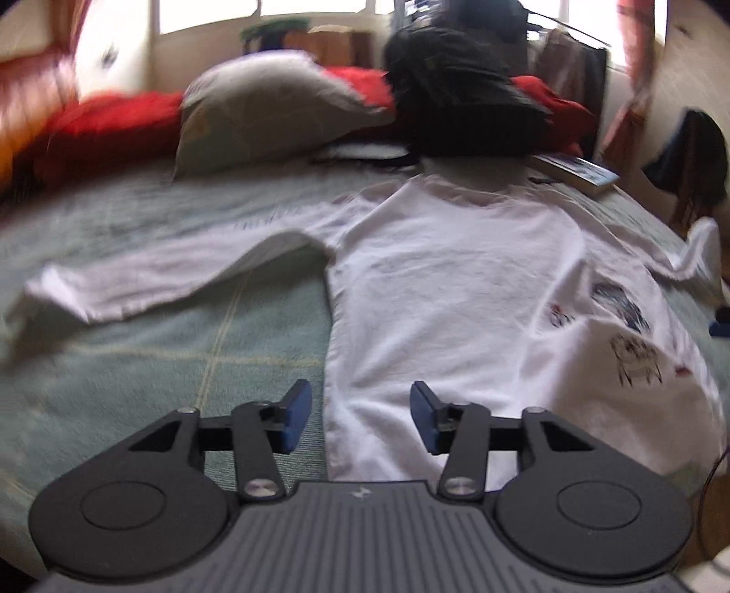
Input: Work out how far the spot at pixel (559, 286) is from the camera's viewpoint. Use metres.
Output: 0.312 m
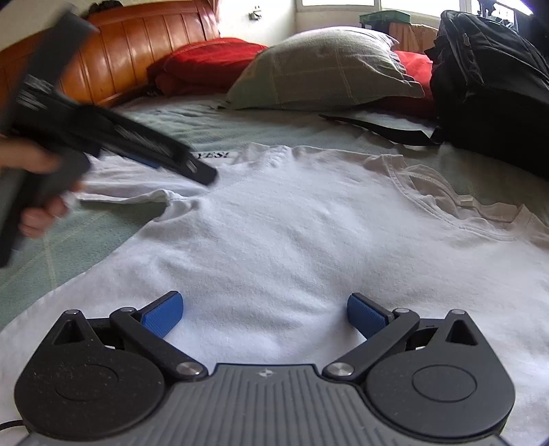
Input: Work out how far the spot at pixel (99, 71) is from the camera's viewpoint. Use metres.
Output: 0.792 m
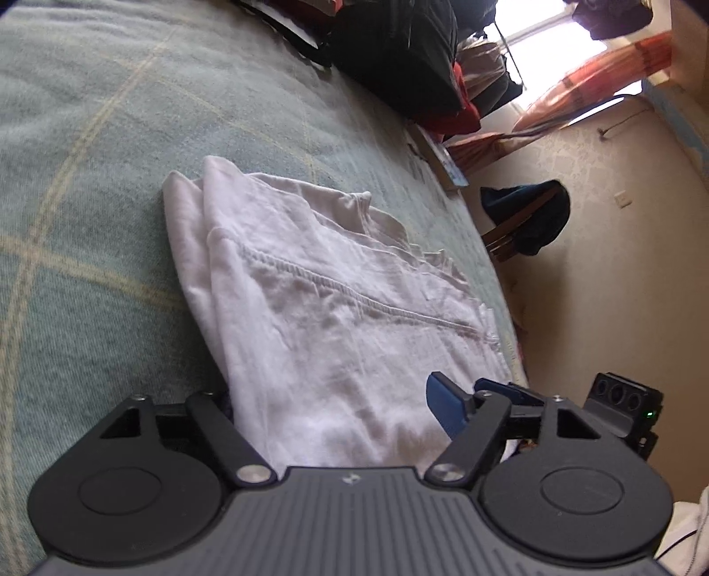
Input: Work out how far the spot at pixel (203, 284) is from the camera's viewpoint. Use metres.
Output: 0.123 m
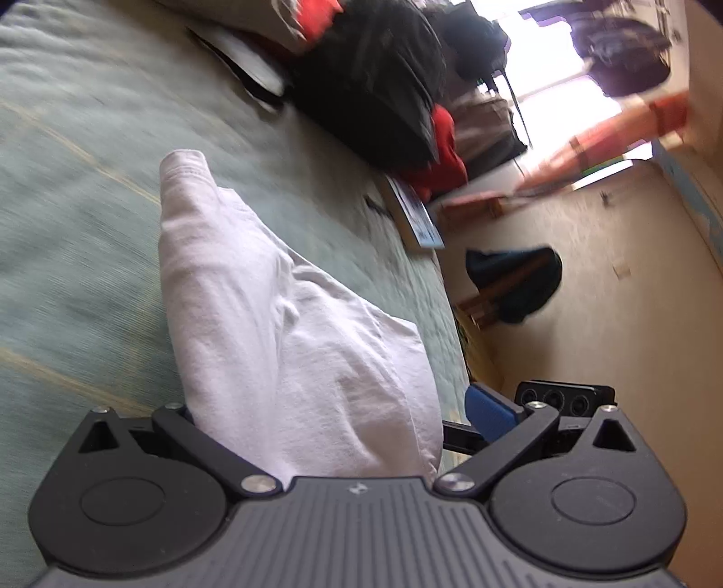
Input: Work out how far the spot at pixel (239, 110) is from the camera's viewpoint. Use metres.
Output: 0.363 m
